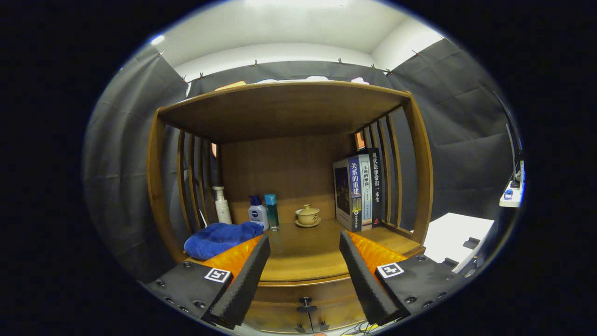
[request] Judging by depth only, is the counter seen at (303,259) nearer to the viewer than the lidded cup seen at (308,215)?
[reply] yes
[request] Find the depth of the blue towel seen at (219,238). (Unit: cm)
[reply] 29.3 centimeters
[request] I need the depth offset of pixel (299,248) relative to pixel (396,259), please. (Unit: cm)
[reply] 27.3 centimeters
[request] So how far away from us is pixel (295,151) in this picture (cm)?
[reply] 57.6 centimeters
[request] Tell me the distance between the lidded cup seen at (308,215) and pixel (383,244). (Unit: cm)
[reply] 25.6 centimeters
